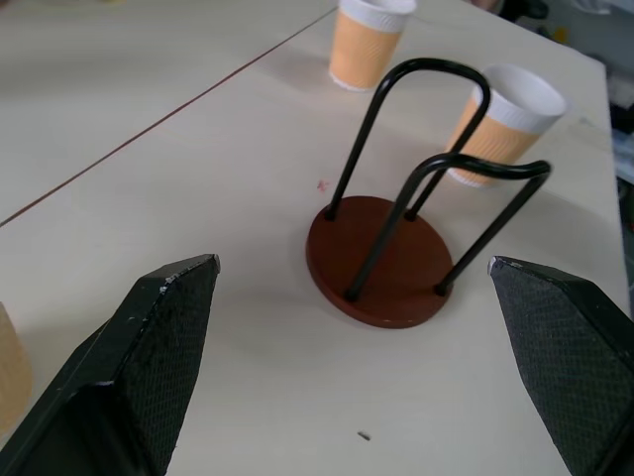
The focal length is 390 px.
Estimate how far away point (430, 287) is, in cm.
26.1
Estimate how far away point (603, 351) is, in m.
0.065
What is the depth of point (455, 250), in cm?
30.0
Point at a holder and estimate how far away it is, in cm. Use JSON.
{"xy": [394, 282], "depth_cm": 25.6}
